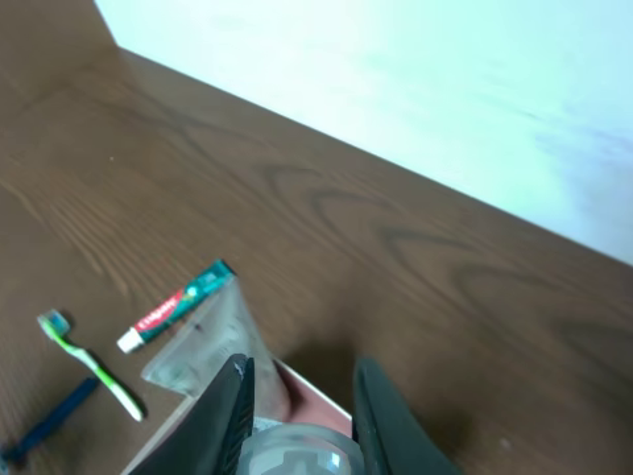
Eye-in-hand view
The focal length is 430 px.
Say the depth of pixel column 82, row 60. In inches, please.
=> About 32.7 inches
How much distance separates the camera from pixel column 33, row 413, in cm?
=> About 44.5 centimeters
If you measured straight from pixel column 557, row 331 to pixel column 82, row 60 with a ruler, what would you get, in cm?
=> About 92.7 centimeters
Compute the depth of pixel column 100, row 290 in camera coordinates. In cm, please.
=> About 52.4 centimeters
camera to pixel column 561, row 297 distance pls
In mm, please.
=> About 448 millimeters
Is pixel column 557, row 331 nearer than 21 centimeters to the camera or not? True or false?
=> False
